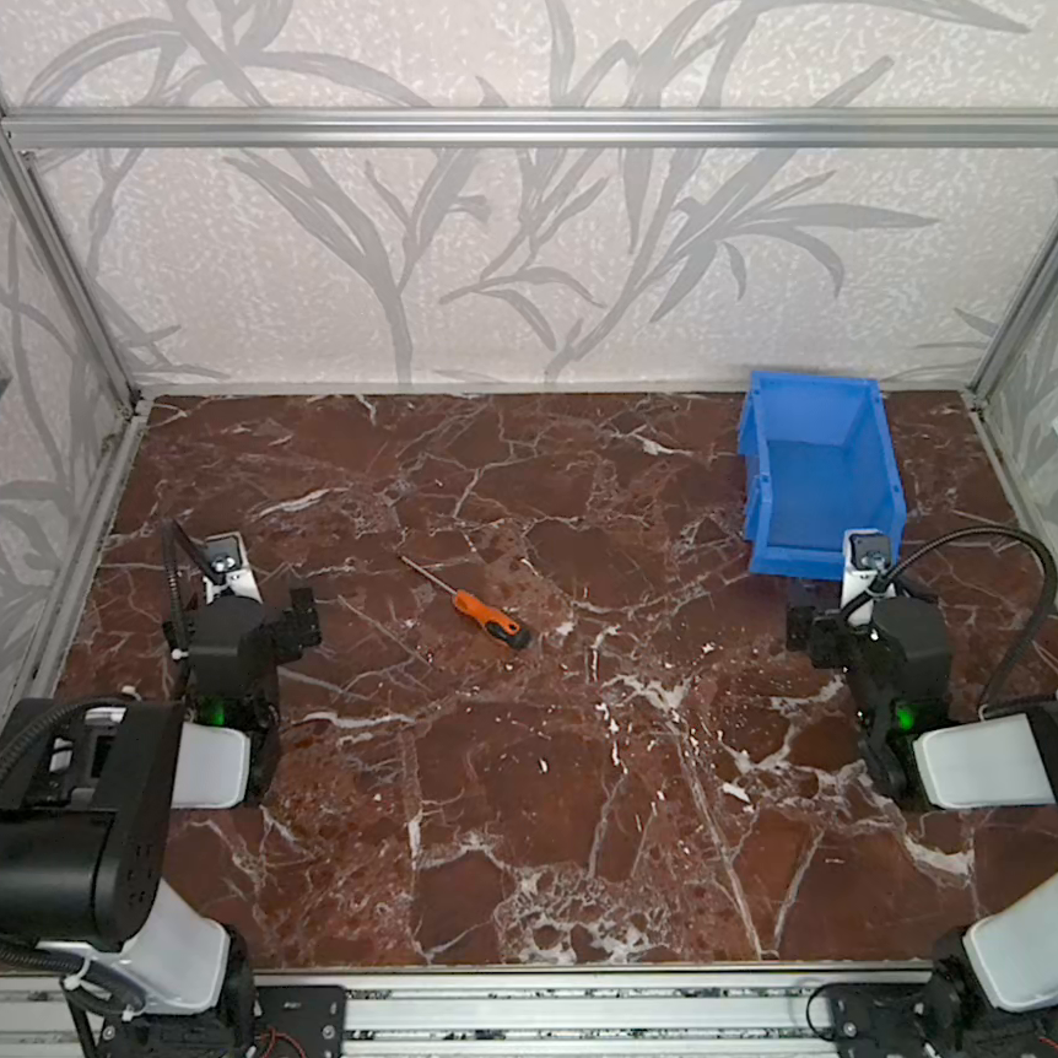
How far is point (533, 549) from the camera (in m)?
1.072
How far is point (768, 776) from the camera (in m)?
0.899
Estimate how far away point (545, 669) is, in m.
0.972
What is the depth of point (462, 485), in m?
1.136
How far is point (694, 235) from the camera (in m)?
1.102
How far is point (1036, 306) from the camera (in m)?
1.135
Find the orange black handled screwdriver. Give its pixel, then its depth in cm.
(494, 621), 98.1 cm
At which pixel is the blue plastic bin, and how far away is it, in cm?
(818, 465), 114.8 cm
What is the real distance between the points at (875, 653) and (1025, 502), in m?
0.567
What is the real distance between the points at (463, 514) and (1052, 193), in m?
0.790
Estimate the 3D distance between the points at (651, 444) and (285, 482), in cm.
47.2
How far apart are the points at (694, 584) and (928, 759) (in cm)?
38.2
